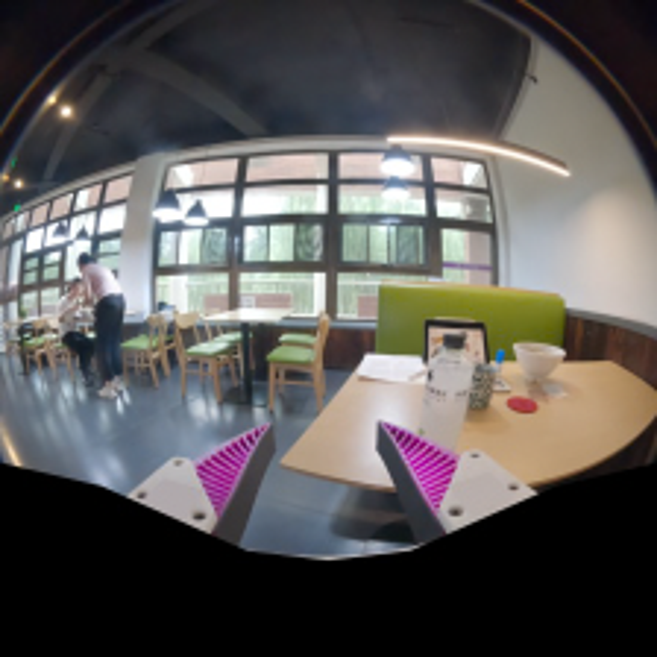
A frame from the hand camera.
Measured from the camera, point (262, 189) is 302.6 centimetres away.
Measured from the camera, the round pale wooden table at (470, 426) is 41.8 centimetres away.
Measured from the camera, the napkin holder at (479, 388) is 47.4 centimetres away.
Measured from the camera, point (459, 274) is 321.5 centimetres away.
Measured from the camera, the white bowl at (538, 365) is 56.6 centimetres away.
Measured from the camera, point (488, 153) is 266.6 centimetres away.
